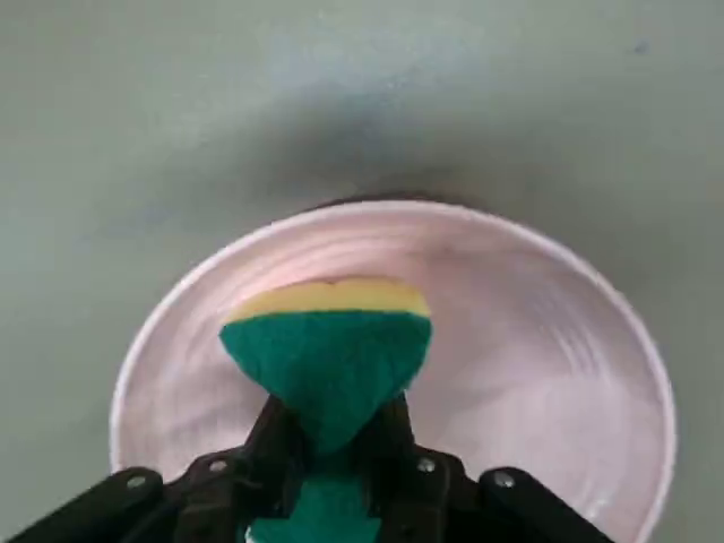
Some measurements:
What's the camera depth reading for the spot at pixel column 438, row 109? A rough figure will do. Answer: roughly 0.14 m
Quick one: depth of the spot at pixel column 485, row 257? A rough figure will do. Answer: roughly 0.15 m
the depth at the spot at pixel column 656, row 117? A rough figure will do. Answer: roughly 0.14 m
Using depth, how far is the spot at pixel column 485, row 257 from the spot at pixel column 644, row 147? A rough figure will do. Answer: roughly 0.06 m
